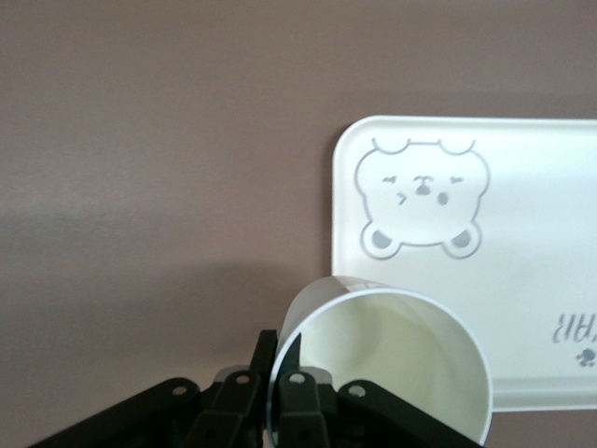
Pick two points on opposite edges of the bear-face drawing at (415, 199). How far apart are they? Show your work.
Actual size ≈ 9.1 cm
Edges: (363, 199), (480, 199)
Apparent size = 480 - 363 = 117 px
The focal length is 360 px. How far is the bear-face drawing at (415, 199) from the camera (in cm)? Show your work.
Distance from the camera = focal length · actual size / apparent size = 360 · 9.1 / 117 = 28.0 cm
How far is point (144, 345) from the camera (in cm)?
26.8
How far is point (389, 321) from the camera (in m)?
0.19
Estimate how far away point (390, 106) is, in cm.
26.8
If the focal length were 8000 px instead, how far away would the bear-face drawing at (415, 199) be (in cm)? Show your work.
Distance from the camera = focal length · actual size / apparent size = 8000 · 9.1 / 117 = 622.2 cm
